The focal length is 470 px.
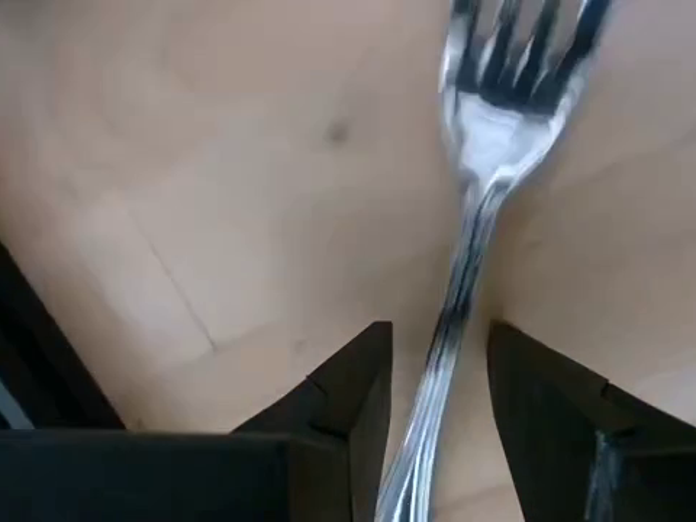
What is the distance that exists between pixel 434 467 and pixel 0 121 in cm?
14.1

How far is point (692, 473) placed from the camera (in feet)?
0.133

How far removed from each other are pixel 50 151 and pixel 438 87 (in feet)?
0.322

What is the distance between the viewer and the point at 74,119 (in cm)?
12.0

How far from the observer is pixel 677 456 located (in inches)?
1.67

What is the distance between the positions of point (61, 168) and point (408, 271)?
92 millimetres

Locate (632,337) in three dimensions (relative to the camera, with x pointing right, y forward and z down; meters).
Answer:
(0.063, 0.098, 0.017)

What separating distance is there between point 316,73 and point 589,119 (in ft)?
0.187

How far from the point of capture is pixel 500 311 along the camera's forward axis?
0.341 ft

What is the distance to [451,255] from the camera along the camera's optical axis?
0.104 meters

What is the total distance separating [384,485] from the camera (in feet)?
0.395

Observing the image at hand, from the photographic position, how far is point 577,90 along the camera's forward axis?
3.49 inches

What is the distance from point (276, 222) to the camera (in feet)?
0.371

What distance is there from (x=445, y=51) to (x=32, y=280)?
0.406 ft

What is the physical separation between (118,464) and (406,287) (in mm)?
79

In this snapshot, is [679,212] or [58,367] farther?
[58,367]

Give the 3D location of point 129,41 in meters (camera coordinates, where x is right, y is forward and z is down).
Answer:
(-0.049, 0.111, -0.050)

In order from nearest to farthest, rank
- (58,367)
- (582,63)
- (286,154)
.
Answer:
(582,63), (286,154), (58,367)

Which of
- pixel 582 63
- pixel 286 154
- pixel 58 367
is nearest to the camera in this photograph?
pixel 582 63

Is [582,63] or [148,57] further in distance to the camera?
[148,57]

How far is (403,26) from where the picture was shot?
9.5cm

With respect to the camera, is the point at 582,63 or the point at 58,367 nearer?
the point at 582,63

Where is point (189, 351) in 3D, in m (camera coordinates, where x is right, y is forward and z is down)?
(-0.042, 0.130, 0.024)
